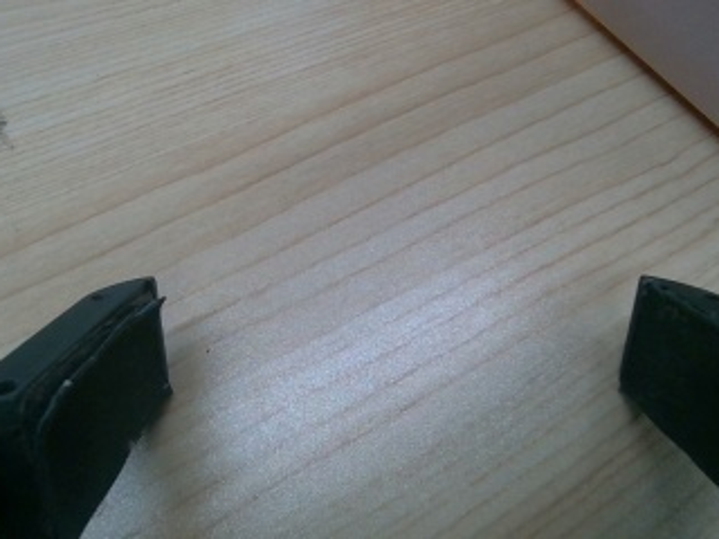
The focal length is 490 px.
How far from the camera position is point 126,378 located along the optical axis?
0.237 ft

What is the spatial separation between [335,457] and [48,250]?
0.082 meters

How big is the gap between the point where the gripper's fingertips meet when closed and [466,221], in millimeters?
29

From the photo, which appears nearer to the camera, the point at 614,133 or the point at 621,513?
the point at 621,513

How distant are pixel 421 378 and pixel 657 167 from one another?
3.37 inches

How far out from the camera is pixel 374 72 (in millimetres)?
141

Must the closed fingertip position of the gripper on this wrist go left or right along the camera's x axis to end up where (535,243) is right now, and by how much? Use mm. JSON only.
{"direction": "right", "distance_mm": 37}

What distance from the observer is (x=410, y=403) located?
0.331ft

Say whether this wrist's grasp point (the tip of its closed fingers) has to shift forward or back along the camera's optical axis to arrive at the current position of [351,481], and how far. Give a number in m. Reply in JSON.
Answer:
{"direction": "back", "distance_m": 0.020}

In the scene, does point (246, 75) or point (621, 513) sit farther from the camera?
point (246, 75)

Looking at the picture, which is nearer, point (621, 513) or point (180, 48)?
point (621, 513)

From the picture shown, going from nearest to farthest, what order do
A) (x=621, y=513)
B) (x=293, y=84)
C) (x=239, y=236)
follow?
(x=621, y=513) < (x=239, y=236) < (x=293, y=84)

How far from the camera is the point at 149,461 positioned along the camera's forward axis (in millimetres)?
94

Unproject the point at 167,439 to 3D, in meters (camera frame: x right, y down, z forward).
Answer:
(-0.038, 0.034, 0.096)

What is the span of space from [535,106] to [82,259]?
125 mm

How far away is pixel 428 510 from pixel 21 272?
0.103 meters

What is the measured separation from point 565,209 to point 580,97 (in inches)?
1.54

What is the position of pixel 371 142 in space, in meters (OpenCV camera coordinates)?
(0.003, -0.034, 0.130)

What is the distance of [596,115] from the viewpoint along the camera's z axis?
137mm

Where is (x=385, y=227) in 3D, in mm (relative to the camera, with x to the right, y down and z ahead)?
(6, -10, 119)

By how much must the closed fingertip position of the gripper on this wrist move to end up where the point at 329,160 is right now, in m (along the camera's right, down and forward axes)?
(-0.013, -0.036, 0.013)

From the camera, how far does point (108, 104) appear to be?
0.132m

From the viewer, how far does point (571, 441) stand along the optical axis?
0.099 meters

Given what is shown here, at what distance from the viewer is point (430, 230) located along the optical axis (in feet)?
0.390

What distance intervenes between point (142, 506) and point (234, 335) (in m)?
0.037

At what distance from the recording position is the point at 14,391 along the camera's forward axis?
5.4cm

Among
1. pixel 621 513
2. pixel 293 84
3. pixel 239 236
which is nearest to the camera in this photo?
pixel 621 513
